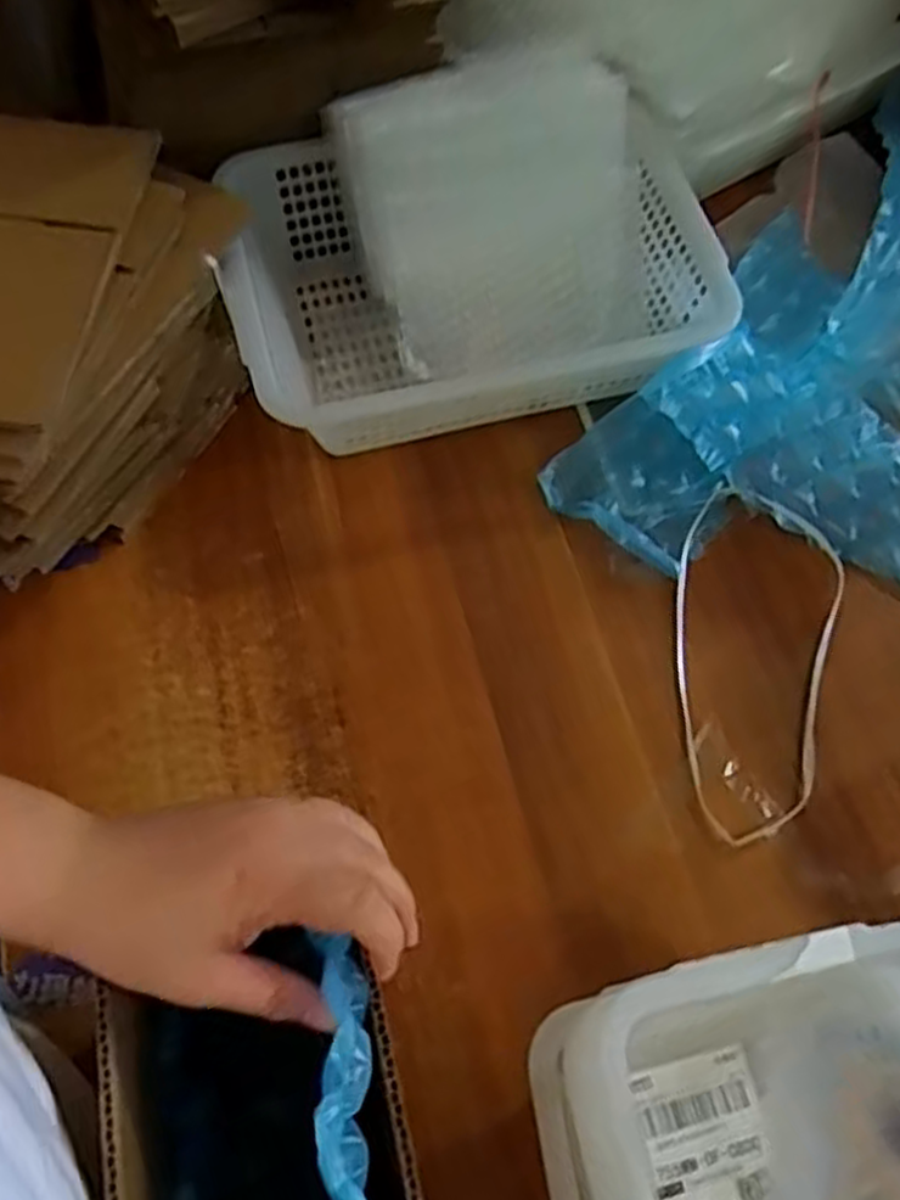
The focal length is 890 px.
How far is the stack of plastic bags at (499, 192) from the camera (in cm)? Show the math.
Edges: (475, 55), (555, 358)
True size ~ 24.0 cm
Size in the image = sqrt((555 - 475)**2 + (358 - 55)**2) = 313 px
Distance = focal length * true size / size in the image = 890 * 24.0 / 313 = 68.2 cm
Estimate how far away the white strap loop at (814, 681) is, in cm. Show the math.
Edges: (773, 500), (719, 840)
True size ~ 23.8 cm
Size in the image = sqrt((773 - 719)**2 + (840 - 500)**2) = 344 px
Distance = focal length * true size / size in the image = 890 * 23.8 / 344 = 61.6 cm
